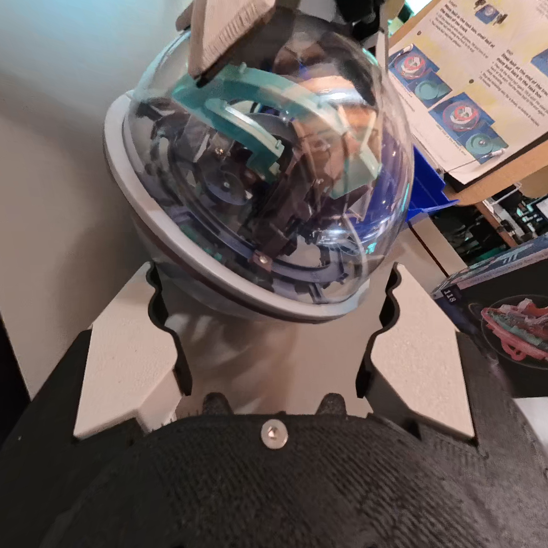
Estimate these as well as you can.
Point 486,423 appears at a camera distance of 5.5 centimetres.
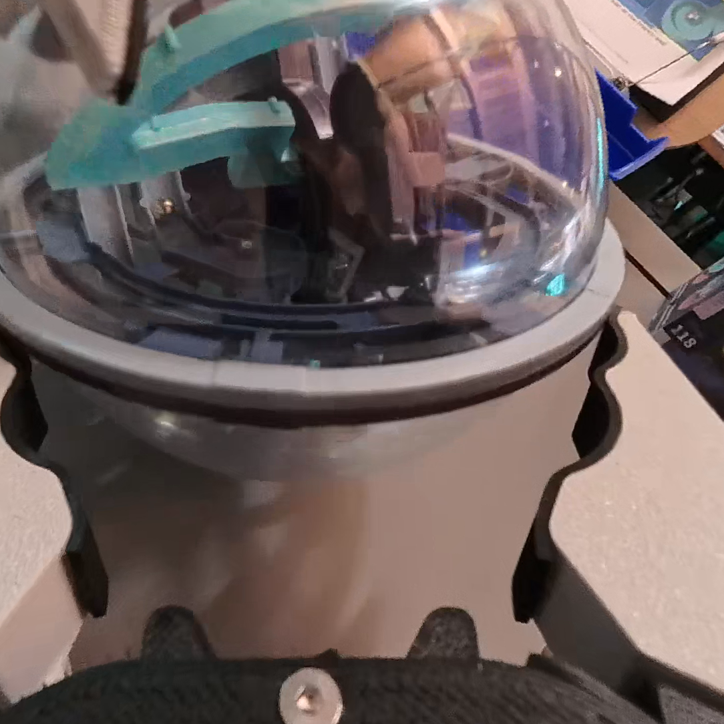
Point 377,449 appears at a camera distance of 10.7 centimetres.
